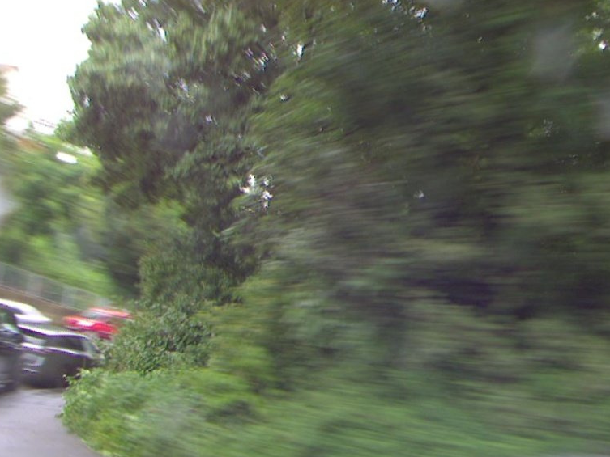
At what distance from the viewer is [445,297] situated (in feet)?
27.8

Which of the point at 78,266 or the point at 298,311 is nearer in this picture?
the point at 298,311

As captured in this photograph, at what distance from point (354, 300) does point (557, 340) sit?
222cm

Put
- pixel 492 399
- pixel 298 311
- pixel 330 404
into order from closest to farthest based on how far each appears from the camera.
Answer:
pixel 492 399
pixel 330 404
pixel 298 311

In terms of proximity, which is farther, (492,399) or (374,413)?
(374,413)

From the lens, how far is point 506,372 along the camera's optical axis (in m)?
6.99

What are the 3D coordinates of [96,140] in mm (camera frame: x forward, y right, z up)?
(17592, -4370, 1725)

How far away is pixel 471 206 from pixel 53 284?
40.7 metres

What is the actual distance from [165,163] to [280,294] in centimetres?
1029

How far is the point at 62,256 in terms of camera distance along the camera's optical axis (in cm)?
5102

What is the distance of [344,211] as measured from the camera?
307 inches

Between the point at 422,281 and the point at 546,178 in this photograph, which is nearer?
the point at 546,178

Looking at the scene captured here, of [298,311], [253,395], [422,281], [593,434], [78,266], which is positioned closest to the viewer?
[593,434]

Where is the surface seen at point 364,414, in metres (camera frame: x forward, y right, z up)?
(6.87, 0.53, -1.57)

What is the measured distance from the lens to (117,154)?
1948 cm

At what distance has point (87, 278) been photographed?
48.0 m

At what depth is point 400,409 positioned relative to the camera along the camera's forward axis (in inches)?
275

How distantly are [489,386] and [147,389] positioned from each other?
6.45m

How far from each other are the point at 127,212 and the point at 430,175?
15.6 meters

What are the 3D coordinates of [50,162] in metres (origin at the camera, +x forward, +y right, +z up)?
(42.72, -12.99, 3.12)

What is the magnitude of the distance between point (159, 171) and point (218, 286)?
406 cm

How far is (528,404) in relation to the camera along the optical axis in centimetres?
634

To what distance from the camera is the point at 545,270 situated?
7652 mm
